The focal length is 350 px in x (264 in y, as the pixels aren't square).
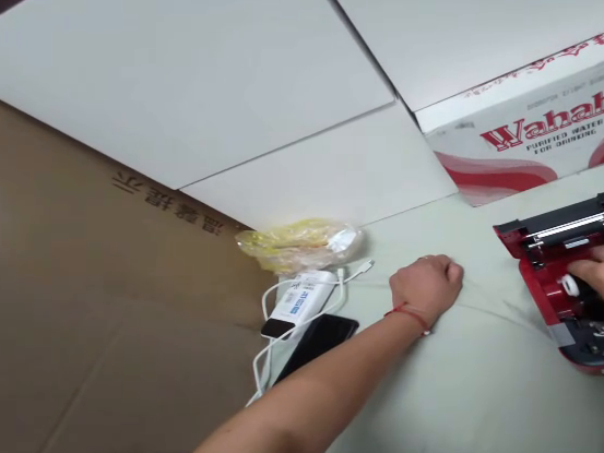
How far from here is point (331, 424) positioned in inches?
11.02

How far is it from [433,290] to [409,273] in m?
0.044

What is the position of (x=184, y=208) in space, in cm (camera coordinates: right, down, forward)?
(-15.3, -3.1, 60.8)

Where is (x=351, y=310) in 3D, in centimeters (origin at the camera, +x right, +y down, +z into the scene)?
(6.6, 16.3, 51.6)

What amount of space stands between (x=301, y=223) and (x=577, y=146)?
17.44 inches

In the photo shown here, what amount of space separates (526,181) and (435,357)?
1.151ft

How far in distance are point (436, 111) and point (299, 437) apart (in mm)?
454

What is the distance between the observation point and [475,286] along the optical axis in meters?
0.399

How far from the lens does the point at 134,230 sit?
53.2 cm

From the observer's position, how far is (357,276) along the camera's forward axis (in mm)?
555

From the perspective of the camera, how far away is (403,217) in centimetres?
57.8

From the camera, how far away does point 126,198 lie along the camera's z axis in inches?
21.52

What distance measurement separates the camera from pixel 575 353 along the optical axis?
0.680ft

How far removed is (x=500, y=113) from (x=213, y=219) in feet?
1.539

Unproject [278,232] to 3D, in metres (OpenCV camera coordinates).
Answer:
(-0.034, 0.013, 0.627)

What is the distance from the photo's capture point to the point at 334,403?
282mm

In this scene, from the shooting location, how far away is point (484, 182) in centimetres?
44.9
